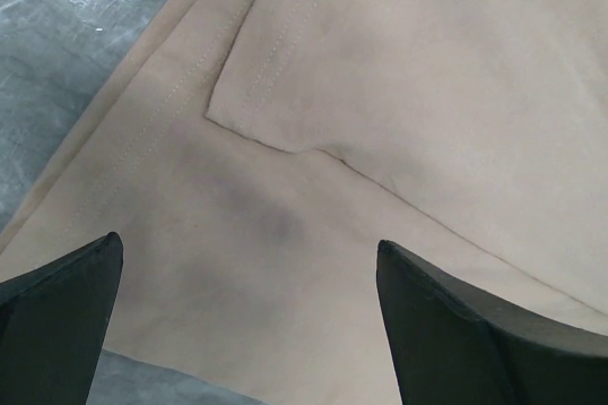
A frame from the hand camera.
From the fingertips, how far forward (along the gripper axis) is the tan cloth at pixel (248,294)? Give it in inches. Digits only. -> 0.8
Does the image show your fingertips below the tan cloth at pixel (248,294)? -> no
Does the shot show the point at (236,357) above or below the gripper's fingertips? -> below
